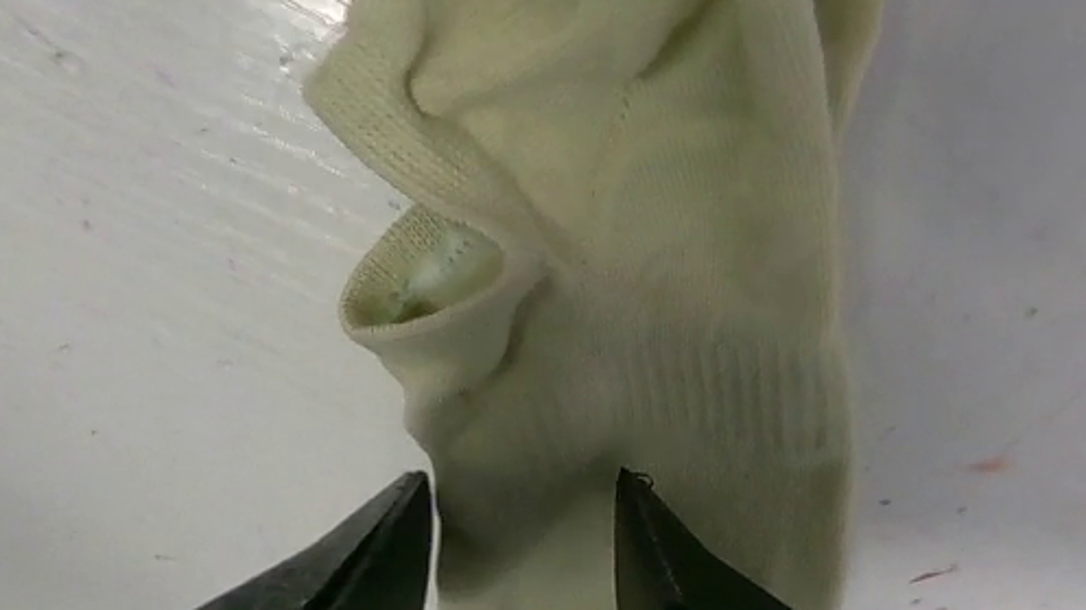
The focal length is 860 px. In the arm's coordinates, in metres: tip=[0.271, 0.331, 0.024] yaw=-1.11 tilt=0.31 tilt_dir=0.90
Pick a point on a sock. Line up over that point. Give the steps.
Sock: pixel (599, 66)
Where the gripper would land: (519, 495)
Offset right in the image ≈ 0.013 m
Offset up in the image ≈ 0.074 m
Image right, in the arm's axes = (cos(yaw), sin(yaw)) = (cos(-1.11), sin(-1.11)) = (0.445, -0.896)
Image up, in the arm's axes = (-sin(yaw), cos(yaw)) = (0.896, 0.445)
Move = offset right · image right + offset up · image up = 0.013 · (0.445, -0.896) + 0.074 · (0.896, 0.445) = (0.072, 0.021) m
Goal = tip + move = (0.271, 0.331) + (0.072, 0.021) = (0.343, 0.352) m
Length of the move = √(0.072² + 0.021²) = 0.075 m
Lined up before moving (within 0.02 m)? 0.075 ≥ 0.02, so no
